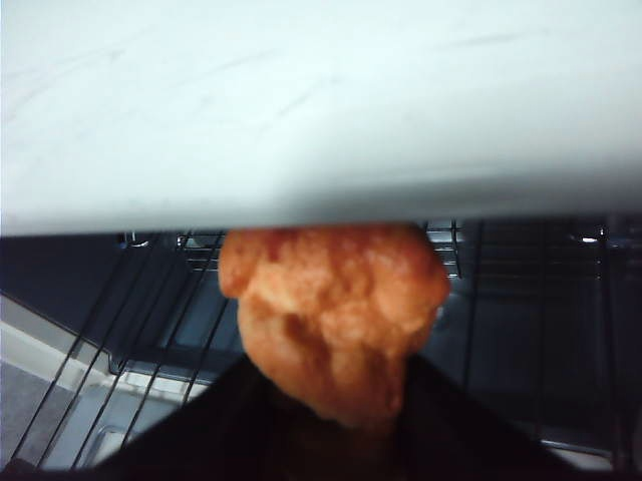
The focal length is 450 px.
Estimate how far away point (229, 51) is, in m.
0.084
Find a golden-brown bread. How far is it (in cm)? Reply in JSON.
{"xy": [339, 301], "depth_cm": 8.5}
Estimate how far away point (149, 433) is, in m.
0.076
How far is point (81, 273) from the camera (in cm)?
25.5
